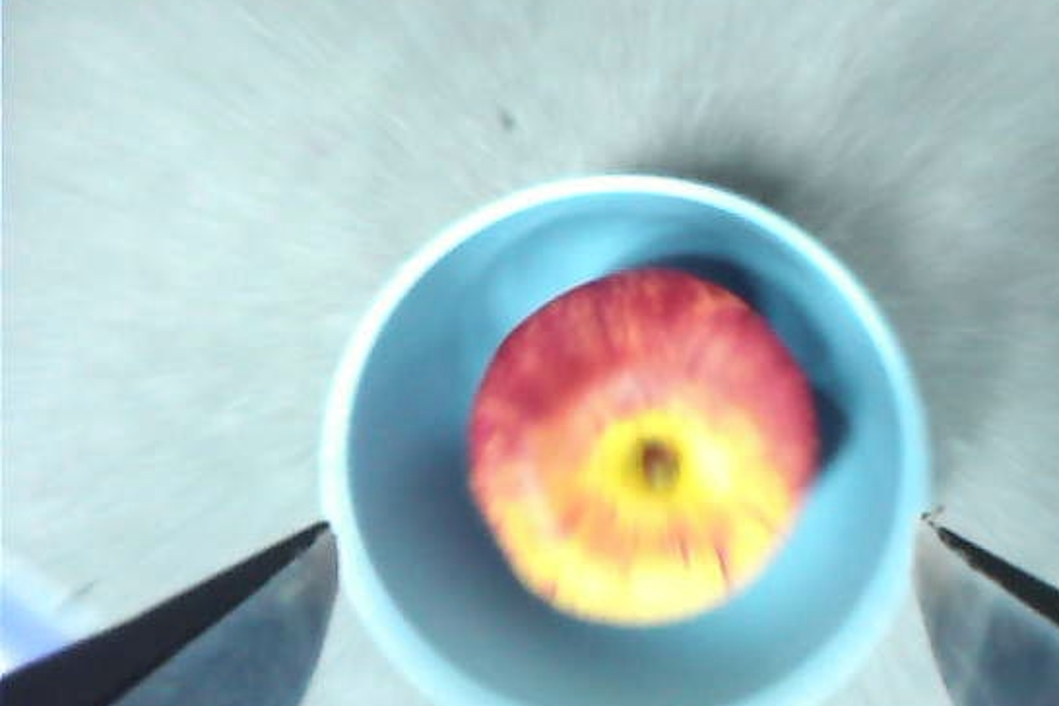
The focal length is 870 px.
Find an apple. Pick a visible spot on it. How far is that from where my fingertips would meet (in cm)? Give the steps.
Where the fingertips would meet: at (635, 544), depth ~ 13.4 cm
Apple: at (644, 427), depth ~ 16.4 cm
Forward = object depth - fingertip depth = 16.4 - 13.4 = 3.0 cm
Right of the fingertips ~ 0.2 cm
Down from the fingertips ~ -1.6 cm
Distance = sqrt(forward**2 + right**2 + down**2) = sqrt(3.0**2 + 0.2**2 + (-1.6)**2) = 3.4 cm
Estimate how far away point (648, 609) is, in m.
0.17
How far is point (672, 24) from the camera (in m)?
0.22
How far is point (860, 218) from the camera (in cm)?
22.1
